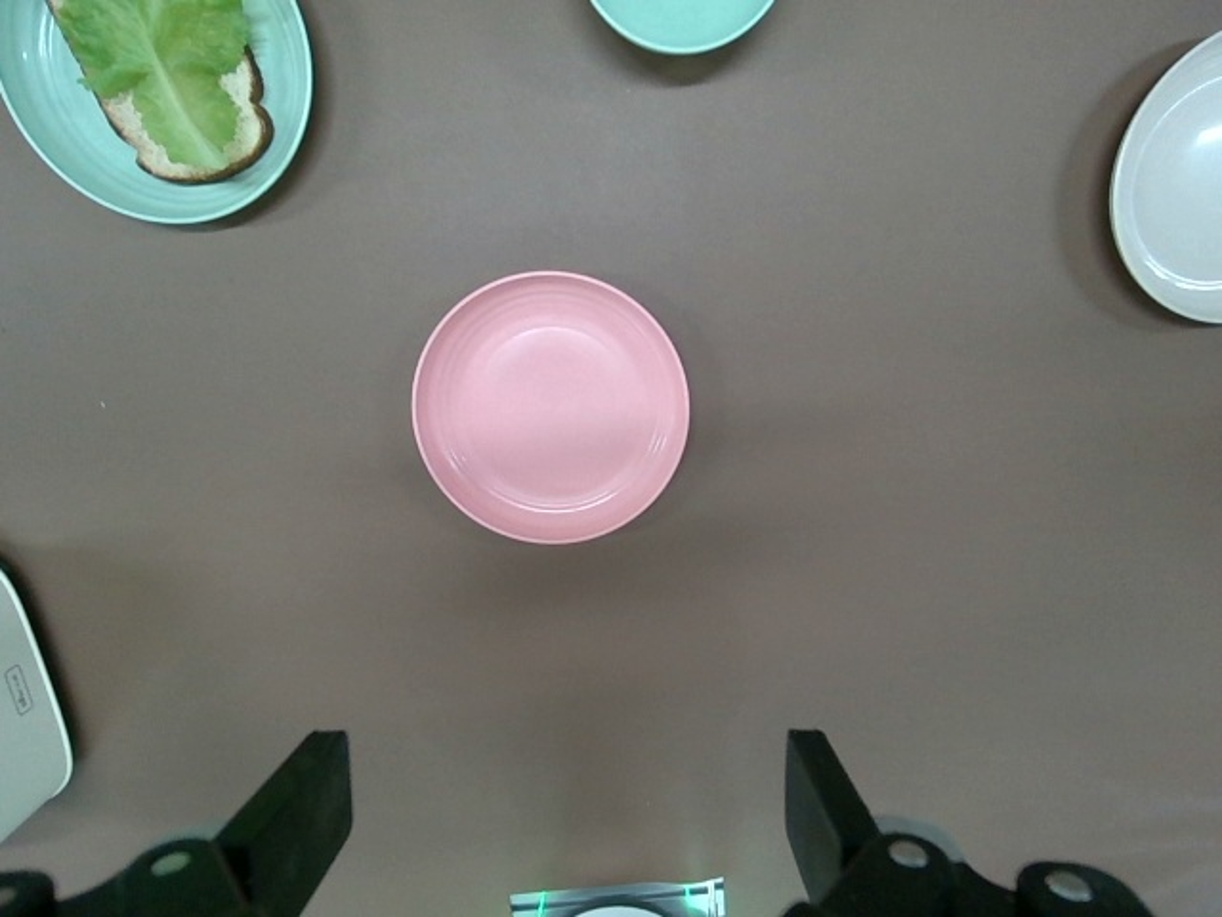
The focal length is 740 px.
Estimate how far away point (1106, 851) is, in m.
0.667
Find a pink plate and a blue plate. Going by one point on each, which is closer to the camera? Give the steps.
Pink plate: at (548, 392), depth: about 54.6 cm
Blue plate: at (58, 113), depth: about 48.3 cm
Compare the depths: 48.3 < 54.6
Closer to the camera: blue plate
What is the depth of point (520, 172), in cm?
51.1
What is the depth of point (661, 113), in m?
0.502
